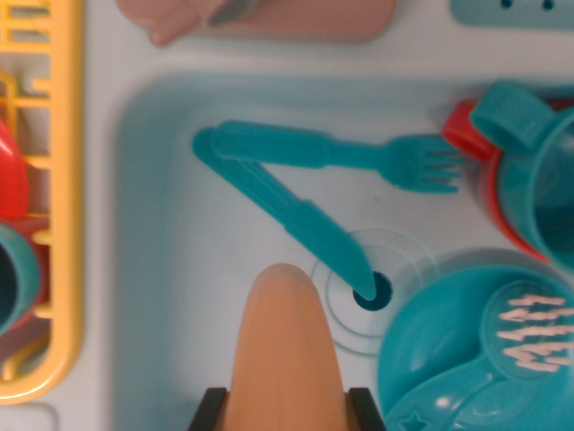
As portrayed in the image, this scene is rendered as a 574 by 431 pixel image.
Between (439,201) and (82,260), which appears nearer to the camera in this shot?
(82,260)

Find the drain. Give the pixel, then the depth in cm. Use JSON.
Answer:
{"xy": [378, 301], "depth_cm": 25.2}

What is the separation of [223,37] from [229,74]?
1.5 cm

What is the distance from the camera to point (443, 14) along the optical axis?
0.18 meters

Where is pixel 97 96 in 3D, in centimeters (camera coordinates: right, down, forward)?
(-6.3, -4.1, 18.1)

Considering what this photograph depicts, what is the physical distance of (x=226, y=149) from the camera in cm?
24.2

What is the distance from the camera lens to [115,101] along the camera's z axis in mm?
183

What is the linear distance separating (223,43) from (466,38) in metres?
0.08

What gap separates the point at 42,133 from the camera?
0.25 m

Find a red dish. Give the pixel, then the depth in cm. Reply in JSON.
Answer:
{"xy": [471, 148], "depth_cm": 21.8}

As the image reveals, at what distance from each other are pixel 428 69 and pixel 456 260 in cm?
9.9

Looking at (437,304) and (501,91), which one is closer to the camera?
(501,91)

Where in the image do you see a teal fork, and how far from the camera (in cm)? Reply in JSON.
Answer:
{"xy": [359, 157], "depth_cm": 24.2}

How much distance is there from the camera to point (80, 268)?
185mm

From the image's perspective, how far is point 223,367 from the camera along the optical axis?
0.841 feet

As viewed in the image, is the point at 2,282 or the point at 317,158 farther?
the point at 317,158

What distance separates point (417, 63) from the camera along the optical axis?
0.18m

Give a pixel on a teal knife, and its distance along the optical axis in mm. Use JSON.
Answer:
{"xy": [287, 211], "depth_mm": 246}

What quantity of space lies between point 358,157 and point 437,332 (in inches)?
3.29

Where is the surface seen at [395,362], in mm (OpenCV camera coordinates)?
(46, 62, 242)

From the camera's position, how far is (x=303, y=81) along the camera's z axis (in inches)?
7.45
